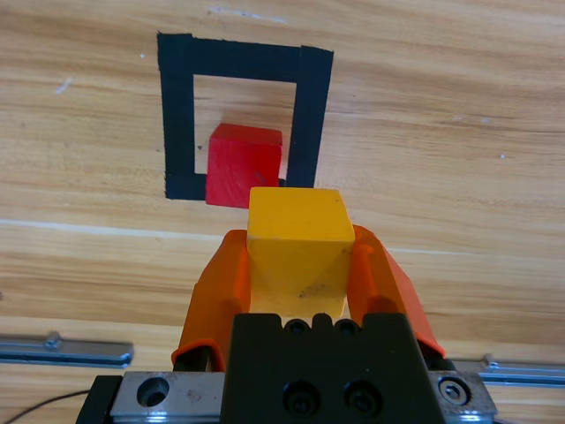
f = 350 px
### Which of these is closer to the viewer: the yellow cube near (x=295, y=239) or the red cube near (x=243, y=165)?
The yellow cube.

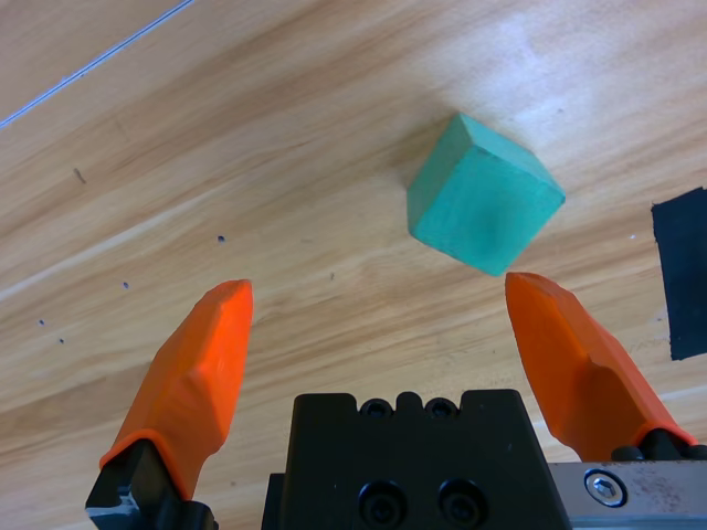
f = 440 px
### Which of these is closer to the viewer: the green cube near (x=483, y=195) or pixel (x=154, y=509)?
Pixel (x=154, y=509).

